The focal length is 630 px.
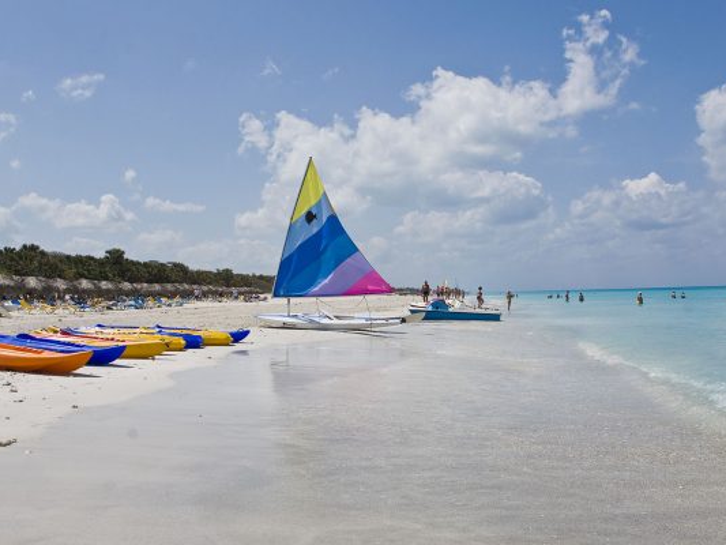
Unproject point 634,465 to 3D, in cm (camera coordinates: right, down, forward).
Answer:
(305, 217, 710)

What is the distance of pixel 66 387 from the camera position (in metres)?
11.2

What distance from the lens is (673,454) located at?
7750 millimetres

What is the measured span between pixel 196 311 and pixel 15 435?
4315 cm

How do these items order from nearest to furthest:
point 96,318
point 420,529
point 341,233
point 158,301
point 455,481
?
point 420,529 < point 455,481 < point 341,233 < point 96,318 < point 158,301

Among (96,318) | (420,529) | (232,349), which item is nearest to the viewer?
(420,529)

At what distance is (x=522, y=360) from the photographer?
752 inches

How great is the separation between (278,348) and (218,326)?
1061 centimetres

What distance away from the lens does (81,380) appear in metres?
12.1

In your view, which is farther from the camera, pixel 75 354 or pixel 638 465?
pixel 75 354

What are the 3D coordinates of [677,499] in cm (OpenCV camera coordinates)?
(293, 211, 588)

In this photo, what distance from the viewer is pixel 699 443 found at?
846cm

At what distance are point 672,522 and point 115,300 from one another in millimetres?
64578

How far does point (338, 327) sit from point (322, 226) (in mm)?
4639

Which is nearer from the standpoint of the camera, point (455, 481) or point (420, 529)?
point (420, 529)

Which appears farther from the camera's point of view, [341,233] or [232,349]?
[341,233]

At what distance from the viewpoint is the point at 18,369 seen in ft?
41.5

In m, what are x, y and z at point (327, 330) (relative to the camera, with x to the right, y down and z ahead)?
(-1.61, 2.63, 28.72)

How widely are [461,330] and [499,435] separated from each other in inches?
1024

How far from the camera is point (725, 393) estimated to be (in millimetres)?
13344

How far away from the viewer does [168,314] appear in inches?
1698

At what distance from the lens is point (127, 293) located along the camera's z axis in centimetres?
7578

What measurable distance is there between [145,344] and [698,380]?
1390 cm
